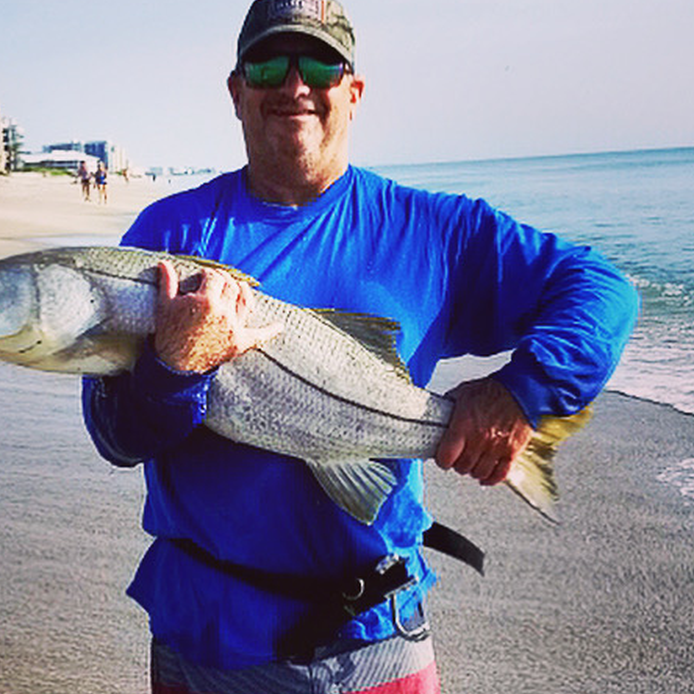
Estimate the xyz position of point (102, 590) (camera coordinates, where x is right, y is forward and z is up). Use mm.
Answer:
(-1167, 5038, -1160)

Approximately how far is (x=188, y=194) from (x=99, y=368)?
58cm

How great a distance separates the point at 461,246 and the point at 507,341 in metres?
0.30

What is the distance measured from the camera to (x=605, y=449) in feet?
26.4

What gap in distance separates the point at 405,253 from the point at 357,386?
14.7 inches

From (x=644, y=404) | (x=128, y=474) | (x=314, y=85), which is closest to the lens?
(x=314, y=85)

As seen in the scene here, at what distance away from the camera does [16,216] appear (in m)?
33.9

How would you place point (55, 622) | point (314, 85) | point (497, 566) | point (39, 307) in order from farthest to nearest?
point (497, 566) > point (55, 622) > point (314, 85) > point (39, 307)

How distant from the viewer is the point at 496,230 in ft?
8.84

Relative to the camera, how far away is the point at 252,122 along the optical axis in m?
2.80

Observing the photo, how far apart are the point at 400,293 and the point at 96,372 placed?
771 millimetres

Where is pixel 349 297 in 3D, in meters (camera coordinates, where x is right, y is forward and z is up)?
(0.01, 2.62, 0.12)

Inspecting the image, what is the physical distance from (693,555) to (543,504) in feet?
11.5

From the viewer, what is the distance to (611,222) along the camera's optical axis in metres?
40.0

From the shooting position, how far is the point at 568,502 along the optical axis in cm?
668

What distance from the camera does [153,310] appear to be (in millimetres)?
2374

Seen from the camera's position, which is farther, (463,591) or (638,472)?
(638,472)

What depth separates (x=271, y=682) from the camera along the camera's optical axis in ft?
8.38

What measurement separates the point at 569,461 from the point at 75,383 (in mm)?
4904

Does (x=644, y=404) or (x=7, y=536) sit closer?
(x=7, y=536)

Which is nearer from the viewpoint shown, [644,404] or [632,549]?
[632,549]

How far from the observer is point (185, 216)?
2723mm

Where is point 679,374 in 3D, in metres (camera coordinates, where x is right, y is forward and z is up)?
(3.45, 11.25, -0.28)
